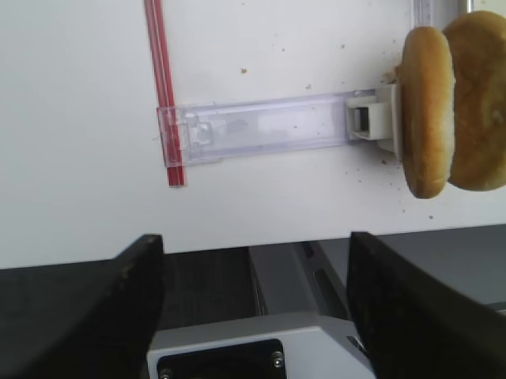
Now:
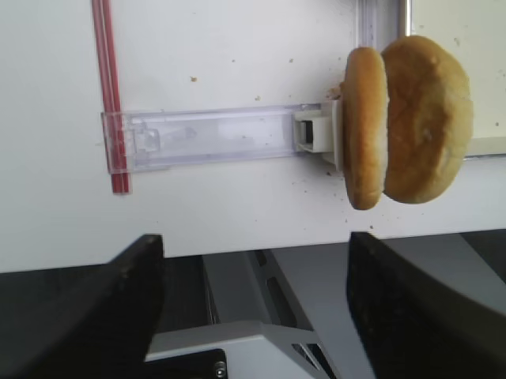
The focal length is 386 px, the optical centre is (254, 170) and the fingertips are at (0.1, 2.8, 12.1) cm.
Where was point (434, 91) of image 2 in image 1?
[504, 70]
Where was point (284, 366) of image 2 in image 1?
[341, 359]
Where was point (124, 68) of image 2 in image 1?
[177, 63]
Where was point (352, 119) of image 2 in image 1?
[413, 103]
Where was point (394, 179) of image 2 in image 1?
[459, 166]
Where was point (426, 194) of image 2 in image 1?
[497, 180]
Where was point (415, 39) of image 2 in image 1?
[480, 14]
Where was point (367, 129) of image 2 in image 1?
[432, 112]
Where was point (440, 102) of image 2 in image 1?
out of view
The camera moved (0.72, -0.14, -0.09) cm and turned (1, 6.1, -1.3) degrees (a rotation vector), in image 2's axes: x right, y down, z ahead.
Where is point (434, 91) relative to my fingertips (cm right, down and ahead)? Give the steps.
Match in image 1: (504, 70)
Lens distortion: small
Without the rotation = (504, 70) rotated by (-1, -6.1, 1.3) degrees = (450, 88)
Parallax in x = 450 - 434 = 16 px
Pixels from centre = 450 - 254 = 196 px
Depth = (focal length * move right - pixels from centre * move ahead) / parallax = (386 * 0.72 - 196 * (-0.09)) / 16 = (277.92 - (-17.64)) / 16 = 295.56 / 16 = 18.5 cm
Right of the camera = (x - centre x) * depth / focal length = (434 - 254) * 18.5 / 386 = 8.6 cm
Down from the camera = (y - centre y) * depth / focal length = (91 - 170) * 18.5 / 386 = -3.8 cm
From the fingertips = (right, down, depth) - fingertips = (8.6, -3.8, 18.5) - (0.1, 2.8, 12.1) = (8.5, -6.6, 6.4) cm
Between the fingers? no
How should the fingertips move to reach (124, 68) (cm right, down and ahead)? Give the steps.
Match in image 1: (177, 63)
Lens distortion: small, but there's too little parallax to triangulate reliably
Depth by eye: about 24.3 cm
Right of the camera = (x - centre x) * depth / focal length = (124 - 254) * 24.3 / 386 = -8.2 cm
Down from the camera = (y - centre y) * depth / focal length = (68 - 170) * 24.3 / 386 = -6.4 cm
From the fingertips = (right, down, depth) - fingertips = (-8.2, -6.4, 24.3) - (0.1, 2.8, 12.1) = (-8.3, -9.2, 12.2) cm
Between the fingers? no
